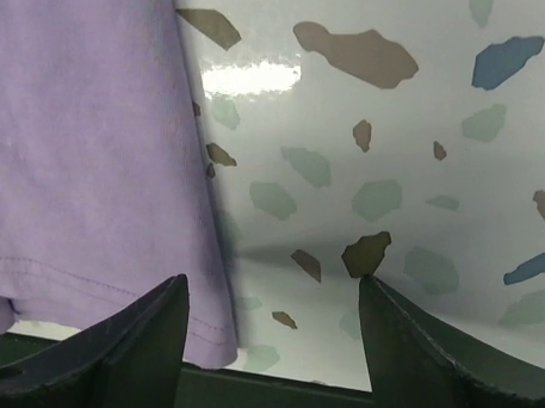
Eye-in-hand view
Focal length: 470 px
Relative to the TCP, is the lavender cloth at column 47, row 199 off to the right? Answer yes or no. No.
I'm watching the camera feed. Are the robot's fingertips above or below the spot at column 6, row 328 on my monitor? Above.
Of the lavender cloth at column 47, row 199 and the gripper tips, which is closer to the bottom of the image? The gripper tips.
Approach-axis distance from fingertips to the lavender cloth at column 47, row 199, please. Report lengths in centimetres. 4.1
